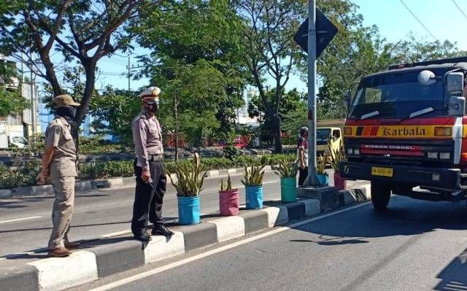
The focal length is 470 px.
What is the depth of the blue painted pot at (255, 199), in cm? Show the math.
Endpoints: (253, 186), (253, 209)
True size ~ 39.2 cm
Size in pixels = 209 - 186 = 23 px
Depth = focal length * true size / size in pixels = 470 * 39.2 / 23 = 801.0 cm
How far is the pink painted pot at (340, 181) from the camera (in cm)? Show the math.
Endpoints: (338, 172), (338, 189)
True size ~ 36.6 cm
Size in pixels = 189 - 172 = 17 px
Depth = focal length * true size / size in pixels = 470 * 36.6 / 17 = 1011.9 cm
